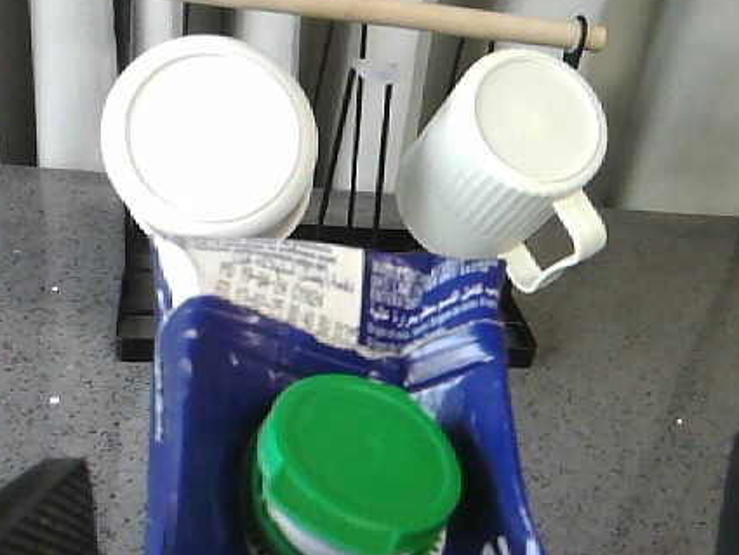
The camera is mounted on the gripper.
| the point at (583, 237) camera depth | 38.2 cm |
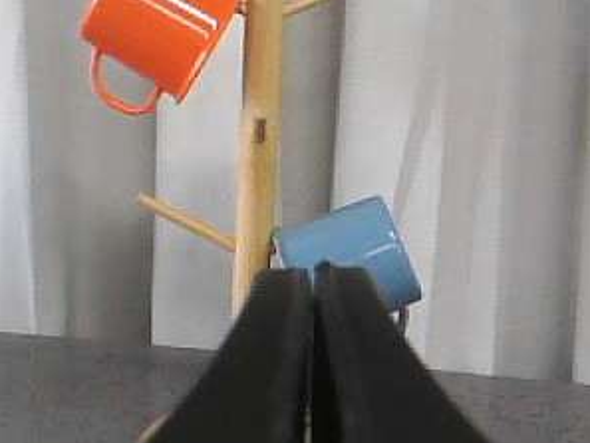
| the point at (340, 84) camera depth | 69.3 cm |
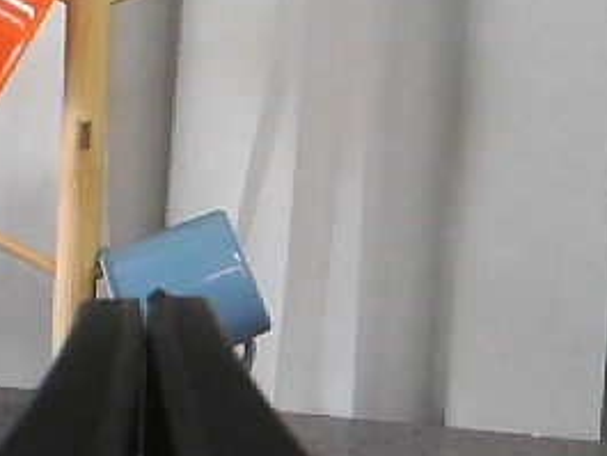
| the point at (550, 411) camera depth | 74.9 cm |
